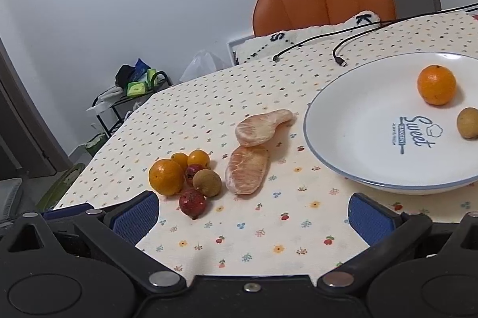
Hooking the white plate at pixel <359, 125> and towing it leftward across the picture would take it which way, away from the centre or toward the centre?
toward the centre

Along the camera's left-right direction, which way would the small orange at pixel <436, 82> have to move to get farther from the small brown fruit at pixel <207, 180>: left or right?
right

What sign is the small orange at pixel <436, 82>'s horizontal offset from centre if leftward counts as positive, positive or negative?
negative

